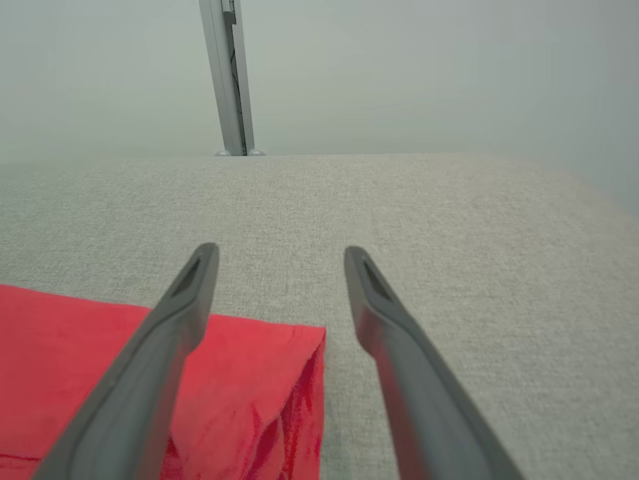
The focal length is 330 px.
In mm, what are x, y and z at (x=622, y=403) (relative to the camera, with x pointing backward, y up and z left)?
(-160, -76, -142)

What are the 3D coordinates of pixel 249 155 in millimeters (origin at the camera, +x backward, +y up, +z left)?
(-655, 175, 144)

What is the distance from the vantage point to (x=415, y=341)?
7.3cm

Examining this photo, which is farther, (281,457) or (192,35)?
(192,35)

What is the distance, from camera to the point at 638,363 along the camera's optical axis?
0.578ft

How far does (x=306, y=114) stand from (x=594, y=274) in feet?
1.679

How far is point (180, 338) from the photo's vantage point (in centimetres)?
7.4

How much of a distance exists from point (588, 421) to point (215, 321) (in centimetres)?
18.4

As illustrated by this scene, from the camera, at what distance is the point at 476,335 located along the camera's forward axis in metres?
0.185

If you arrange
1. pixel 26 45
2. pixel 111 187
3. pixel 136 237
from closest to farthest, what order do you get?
pixel 136 237 → pixel 111 187 → pixel 26 45

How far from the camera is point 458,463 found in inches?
2.10

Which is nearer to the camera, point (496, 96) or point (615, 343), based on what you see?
point (615, 343)

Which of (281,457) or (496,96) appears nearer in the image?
(281,457)

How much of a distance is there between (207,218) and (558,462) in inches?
9.80

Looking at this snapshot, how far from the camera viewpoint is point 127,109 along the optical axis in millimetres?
597

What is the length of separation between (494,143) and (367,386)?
0.635 metres

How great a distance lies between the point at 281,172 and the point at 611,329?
10.85 inches

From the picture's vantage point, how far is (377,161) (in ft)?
1.216

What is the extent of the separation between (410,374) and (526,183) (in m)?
0.326

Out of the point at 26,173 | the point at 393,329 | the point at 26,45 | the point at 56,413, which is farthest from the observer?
the point at 26,45

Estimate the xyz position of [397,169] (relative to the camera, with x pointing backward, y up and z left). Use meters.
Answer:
(-0.351, 0.075, -0.081)

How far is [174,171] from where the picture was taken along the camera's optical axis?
337 millimetres

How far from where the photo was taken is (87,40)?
51.9 centimetres
